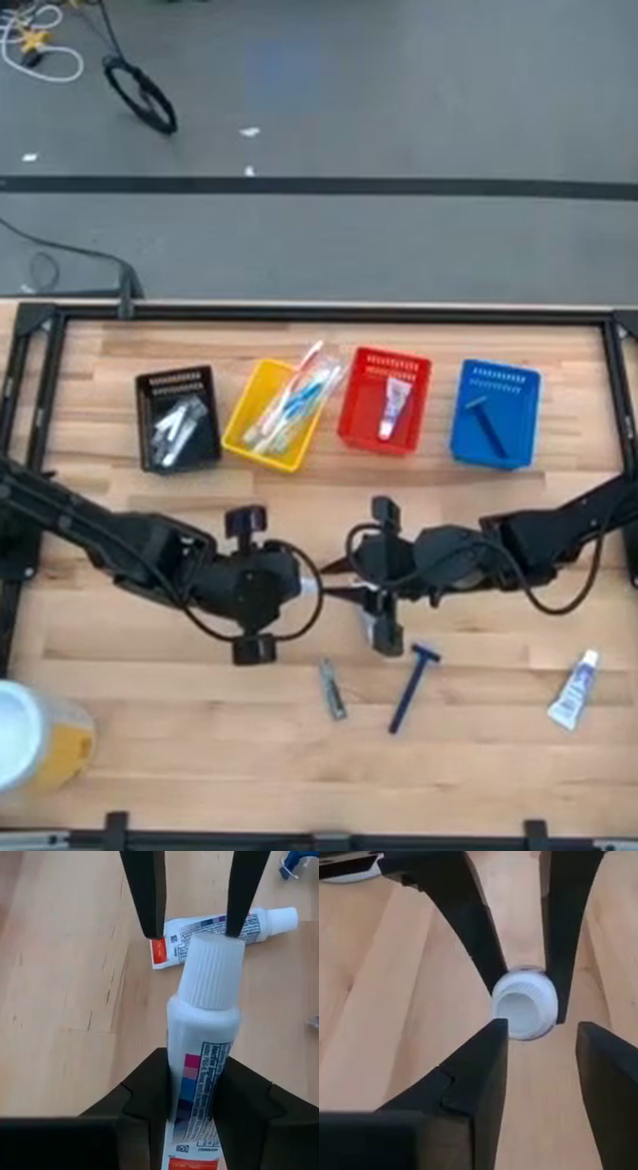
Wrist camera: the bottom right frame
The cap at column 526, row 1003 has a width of 0.021 metres.
